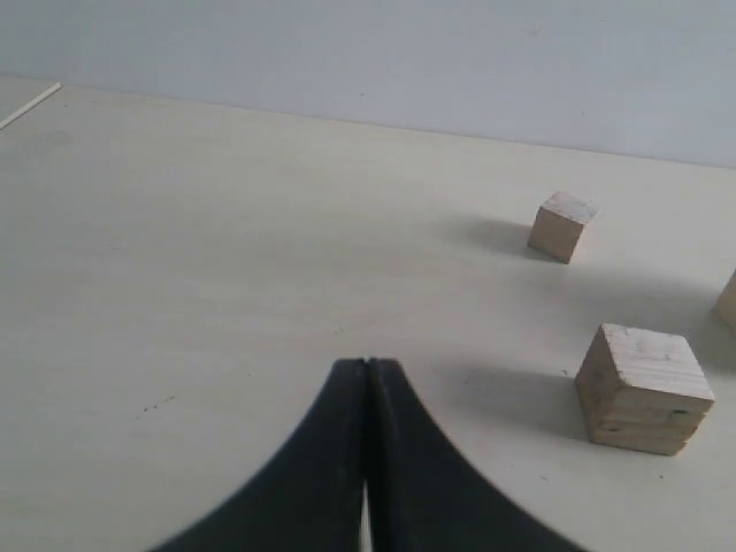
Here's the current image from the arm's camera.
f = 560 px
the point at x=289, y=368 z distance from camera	351 millimetres
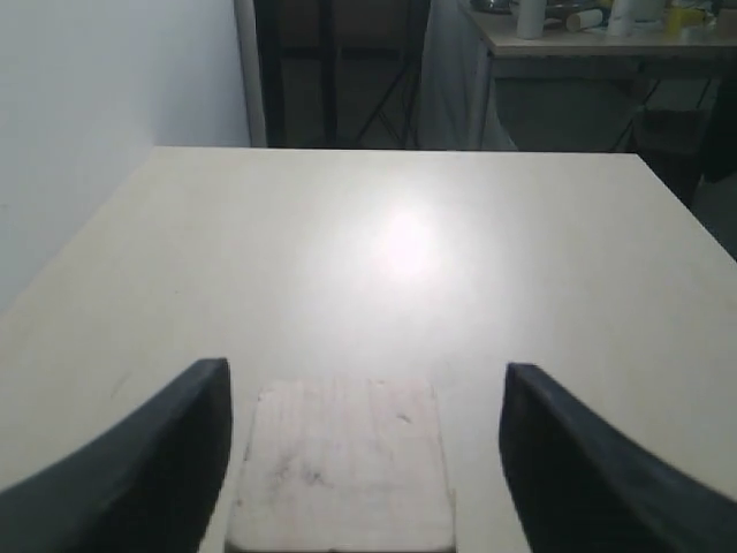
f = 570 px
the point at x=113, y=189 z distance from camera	698 millimetres
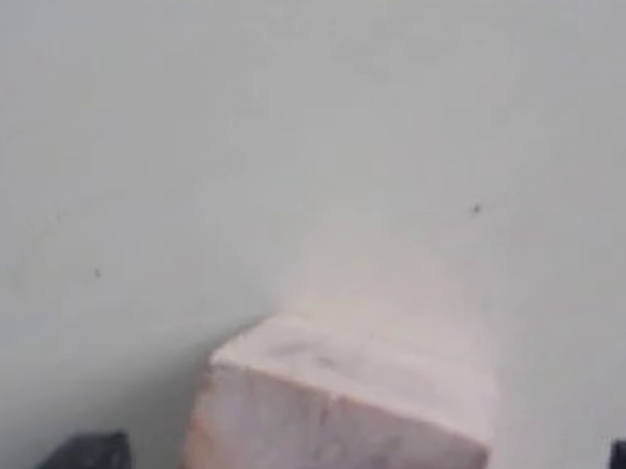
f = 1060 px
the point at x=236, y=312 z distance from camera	179 millimetres
